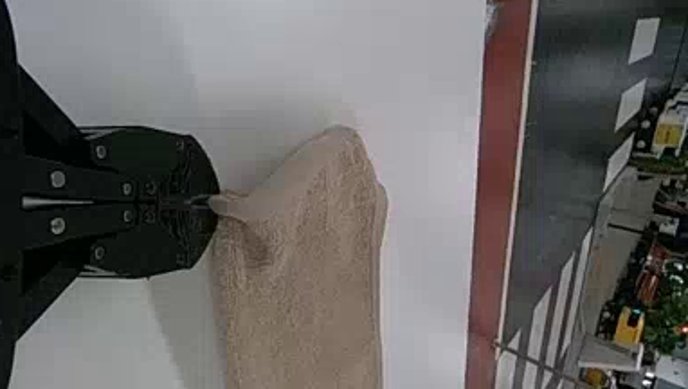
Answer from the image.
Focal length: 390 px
point column 393, row 130 distance from lens: 34.9 cm
distance between point column 152, row 49 and point column 393, row 130: 20.8 cm
point column 24, row 382 depth from viewpoint: 18.3 cm
point column 467, row 36 vs point column 152, row 49 nearer: Point column 152, row 49
point column 141, row 305 camera depth: 21.4 cm
real distance point column 24, row 382 to point column 652, row 125: 887.8 cm
